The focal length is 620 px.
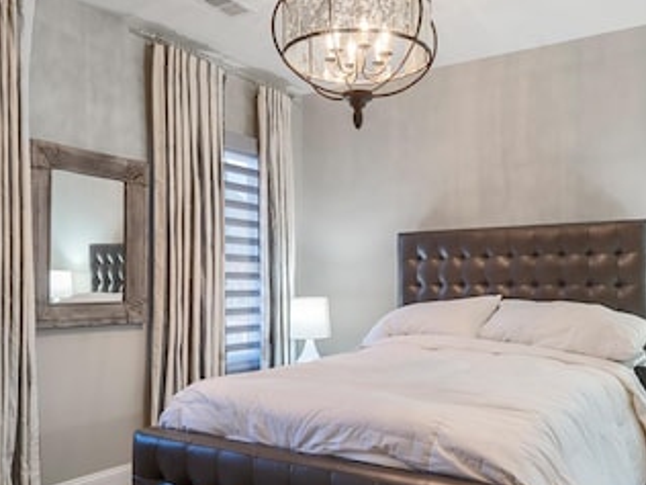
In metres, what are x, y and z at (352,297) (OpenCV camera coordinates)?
(0.24, 0.44, 4.80)

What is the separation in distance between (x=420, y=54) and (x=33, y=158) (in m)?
2.03

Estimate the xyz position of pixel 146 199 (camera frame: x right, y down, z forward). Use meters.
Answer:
(-1.04, -0.25, 3.82)

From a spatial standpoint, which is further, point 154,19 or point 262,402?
point 154,19

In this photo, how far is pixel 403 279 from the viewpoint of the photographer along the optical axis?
4349 mm

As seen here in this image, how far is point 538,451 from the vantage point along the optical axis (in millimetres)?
1758

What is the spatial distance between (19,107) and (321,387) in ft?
6.90

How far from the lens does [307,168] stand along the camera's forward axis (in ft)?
16.7

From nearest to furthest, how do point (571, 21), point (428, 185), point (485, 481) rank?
1. point (485, 481)
2. point (571, 21)
3. point (428, 185)

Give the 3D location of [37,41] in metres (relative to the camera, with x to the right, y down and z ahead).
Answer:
(-1.46, -1.03, 3.41)

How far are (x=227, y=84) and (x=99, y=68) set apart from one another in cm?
101

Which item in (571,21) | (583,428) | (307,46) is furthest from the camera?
(571,21)

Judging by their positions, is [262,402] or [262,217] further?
[262,217]

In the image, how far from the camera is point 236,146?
175 inches

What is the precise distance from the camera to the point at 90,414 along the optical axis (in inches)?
139

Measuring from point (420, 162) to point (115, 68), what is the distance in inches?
82.6

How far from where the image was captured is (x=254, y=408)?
2.29m

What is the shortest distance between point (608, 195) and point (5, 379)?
349 centimetres

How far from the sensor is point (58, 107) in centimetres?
347

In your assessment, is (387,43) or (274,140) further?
(274,140)

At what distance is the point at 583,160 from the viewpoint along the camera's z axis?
3836 mm

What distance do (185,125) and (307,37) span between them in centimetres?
185

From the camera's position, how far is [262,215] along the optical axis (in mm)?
4573
